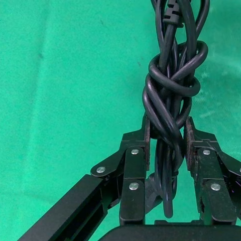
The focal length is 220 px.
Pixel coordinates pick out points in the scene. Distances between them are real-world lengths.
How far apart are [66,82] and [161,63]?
0.135 m

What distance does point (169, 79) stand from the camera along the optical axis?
13.3 cm

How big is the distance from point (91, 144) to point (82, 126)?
22 millimetres

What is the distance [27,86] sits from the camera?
0.259 m

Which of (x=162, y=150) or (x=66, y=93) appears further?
(x=66, y=93)

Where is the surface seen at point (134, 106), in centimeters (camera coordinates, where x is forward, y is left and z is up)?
(22.6, -1.5, 1.4)

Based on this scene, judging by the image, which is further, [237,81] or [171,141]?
[237,81]

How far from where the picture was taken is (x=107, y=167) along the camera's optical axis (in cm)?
11.4

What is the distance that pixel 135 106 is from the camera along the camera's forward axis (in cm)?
22.5

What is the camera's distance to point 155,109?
14.2cm

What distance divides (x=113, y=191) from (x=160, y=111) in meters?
0.057

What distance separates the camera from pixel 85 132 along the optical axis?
0.817 feet

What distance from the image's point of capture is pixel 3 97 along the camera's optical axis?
272 millimetres

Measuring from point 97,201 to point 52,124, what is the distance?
0.173 m

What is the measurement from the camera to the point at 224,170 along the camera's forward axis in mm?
109

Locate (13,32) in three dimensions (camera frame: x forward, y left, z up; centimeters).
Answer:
(25.0, 11.0, 9.3)
